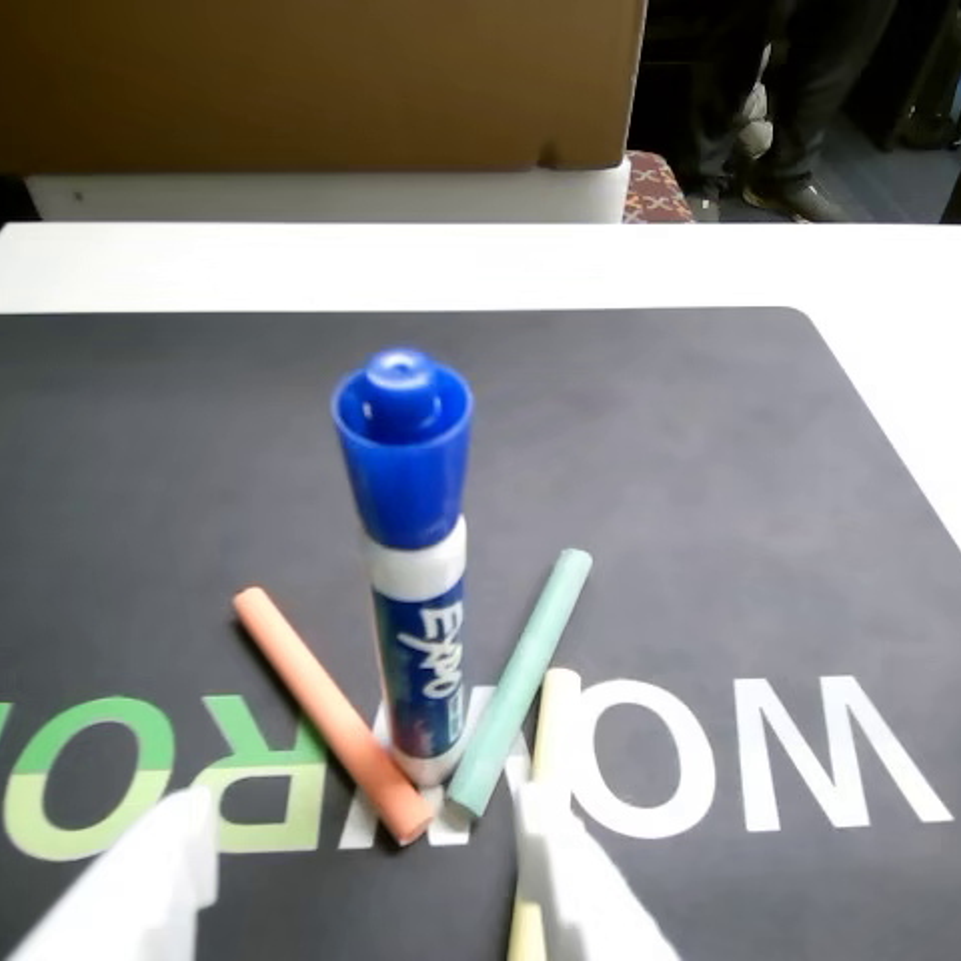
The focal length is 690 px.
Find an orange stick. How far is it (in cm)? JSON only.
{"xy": [403, 809], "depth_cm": 15.8}
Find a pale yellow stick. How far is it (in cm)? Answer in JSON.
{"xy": [559, 695], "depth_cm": 17.6}
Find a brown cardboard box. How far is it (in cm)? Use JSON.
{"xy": [69, 85], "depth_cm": 39.2}
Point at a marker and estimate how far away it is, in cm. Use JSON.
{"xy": [403, 411], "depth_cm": 8.6}
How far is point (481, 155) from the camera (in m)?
0.429
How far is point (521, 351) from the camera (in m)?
0.283
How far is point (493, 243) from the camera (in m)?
0.340
